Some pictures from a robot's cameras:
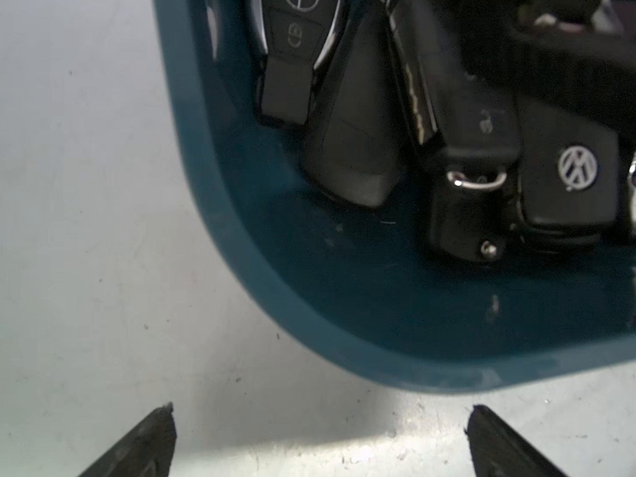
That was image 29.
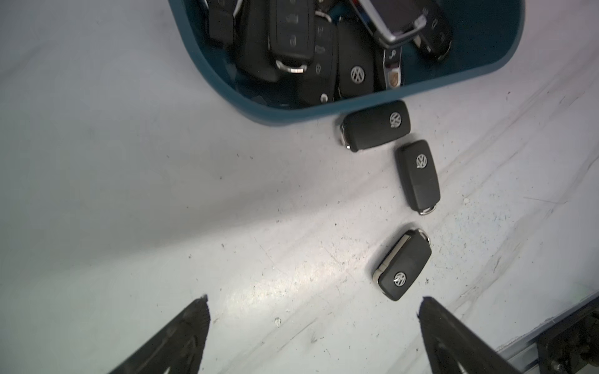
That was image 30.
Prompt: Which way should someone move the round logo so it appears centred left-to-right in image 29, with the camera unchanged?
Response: left

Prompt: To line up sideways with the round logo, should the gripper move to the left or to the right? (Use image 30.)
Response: right

